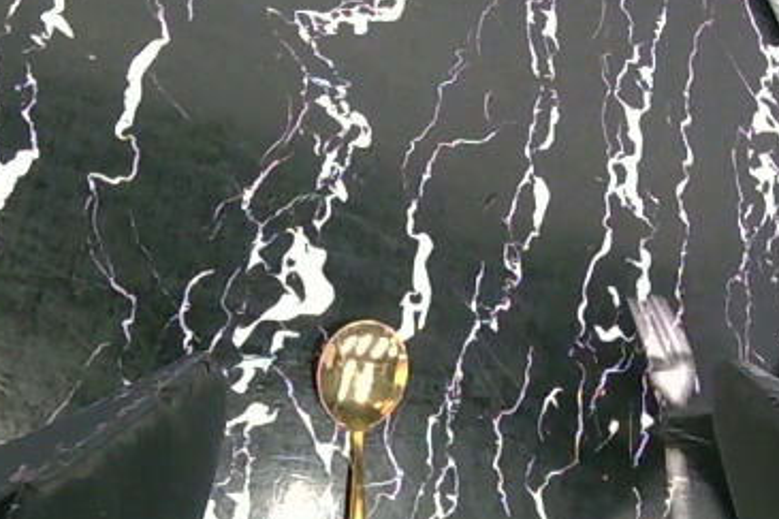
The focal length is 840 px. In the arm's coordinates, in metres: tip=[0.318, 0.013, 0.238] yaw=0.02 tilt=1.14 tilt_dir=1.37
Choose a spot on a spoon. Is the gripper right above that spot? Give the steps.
Spoon: at (361, 368)
Spot straight below the gripper: (247, 420)
Offset right in the picture ≈ 0.043 m
Offset up in the picture ≈ 0.023 m
Picture right, in the arm's axes = (cos(yaw), sin(yaw)) = (cos(0.02), sin(0.02)) = (1.000, 0.020)
Picture up, in the arm's axes = (-sin(yaw), cos(yaw)) = (-0.020, 1.000)
Move = offset right · picture right + offset up · picture up = 0.043 · (1.000, 0.020) + 0.023 · (-0.020, 1.000) = (0.043, 0.024) m
Target = tip + move = (0.318, 0.013) + (0.043, 0.024) = (0.361, 0.037) m
Distance to move = √(0.043² + 0.024²) = 0.049 m
Lined up (within 0.02 m)? 0.049 ≥ 0.02, so no
